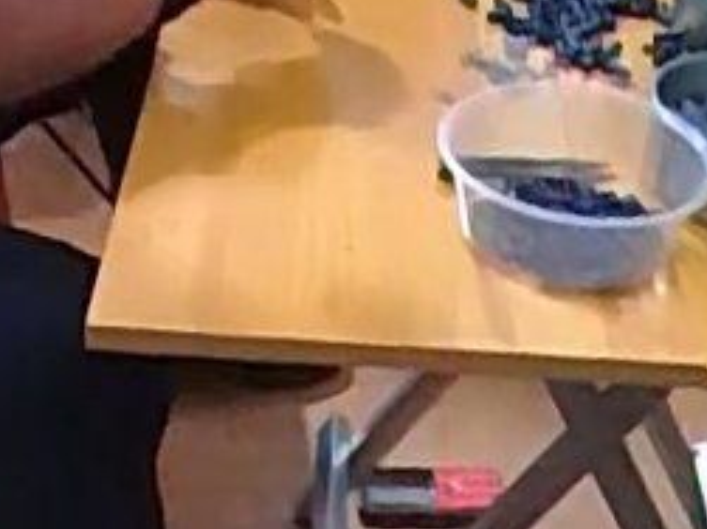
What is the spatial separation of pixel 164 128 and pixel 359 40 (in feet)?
0.481

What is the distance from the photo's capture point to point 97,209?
1388mm

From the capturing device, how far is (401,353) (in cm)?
82.9

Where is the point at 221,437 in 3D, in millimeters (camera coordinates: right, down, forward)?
(-122, 160, 1533)

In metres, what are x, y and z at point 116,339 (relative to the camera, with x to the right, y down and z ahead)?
(-0.120, 0.038, 0.841)

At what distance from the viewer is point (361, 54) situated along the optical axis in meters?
1.124

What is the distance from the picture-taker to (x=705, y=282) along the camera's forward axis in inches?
35.18

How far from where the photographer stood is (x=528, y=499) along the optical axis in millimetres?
1183

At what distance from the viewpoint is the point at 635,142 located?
98.4cm

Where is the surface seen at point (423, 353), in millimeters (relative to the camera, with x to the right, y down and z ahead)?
(36, 45, 830)

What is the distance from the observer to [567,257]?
89.5cm

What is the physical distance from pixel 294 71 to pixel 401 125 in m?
0.136

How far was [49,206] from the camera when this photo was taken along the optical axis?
1.392m

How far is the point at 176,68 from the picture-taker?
1087 mm
